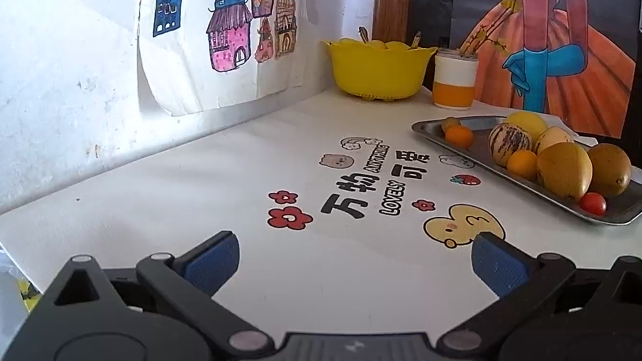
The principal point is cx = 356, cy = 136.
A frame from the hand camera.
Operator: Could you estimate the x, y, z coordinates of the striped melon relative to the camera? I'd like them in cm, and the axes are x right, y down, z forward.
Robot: (15.3, -0.6, 34.6)
